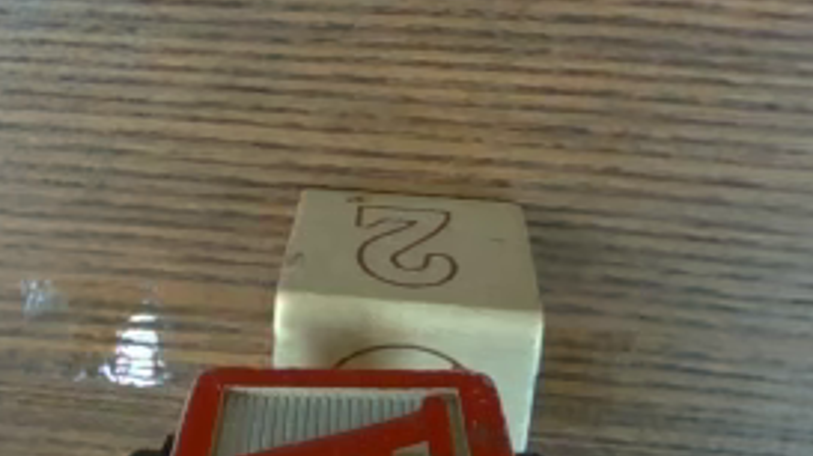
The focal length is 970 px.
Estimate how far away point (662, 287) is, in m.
0.137
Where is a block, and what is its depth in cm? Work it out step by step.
Position in the image: (409, 287)
Opposite edges: (278, 285), (539, 330)
Apparent size = sqrt((539 - 278)^2 + (330 - 285)^2) = 265 px
Actual size: about 3.0 cm
Distance = focal length * actual size / apparent size = 970 * 3.0 / 265 = 11.0 cm
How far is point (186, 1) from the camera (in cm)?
12.7
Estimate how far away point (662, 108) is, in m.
0.128
